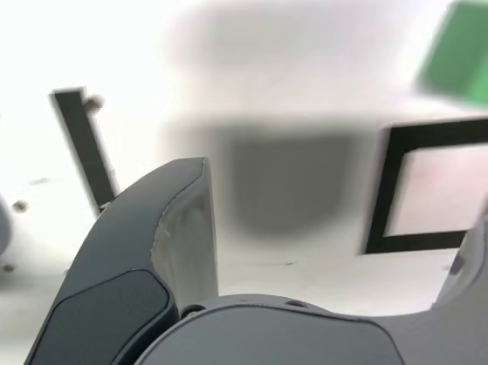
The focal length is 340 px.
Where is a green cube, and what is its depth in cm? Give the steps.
Pixel: (456, 69)
Edge pixels: (453, 3), (453, 95)
Size in the image = 95 - 3 = 92 px
Physical size: about 4.8 cm
Distance = focal length * physical size / size in the image = 340 * 4.8 / 92 = 17.7 cm
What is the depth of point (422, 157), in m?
0.210
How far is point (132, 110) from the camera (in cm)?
19.7
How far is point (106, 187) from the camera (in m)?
0.228
